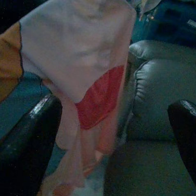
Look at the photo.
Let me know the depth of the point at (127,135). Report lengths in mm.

453 mm

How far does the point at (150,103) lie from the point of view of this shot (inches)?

16.5 in

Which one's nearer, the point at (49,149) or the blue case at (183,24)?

the point at (49,149)

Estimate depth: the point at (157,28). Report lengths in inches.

25.5 in

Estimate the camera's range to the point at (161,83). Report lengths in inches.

17.1 in

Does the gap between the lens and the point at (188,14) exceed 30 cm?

yes

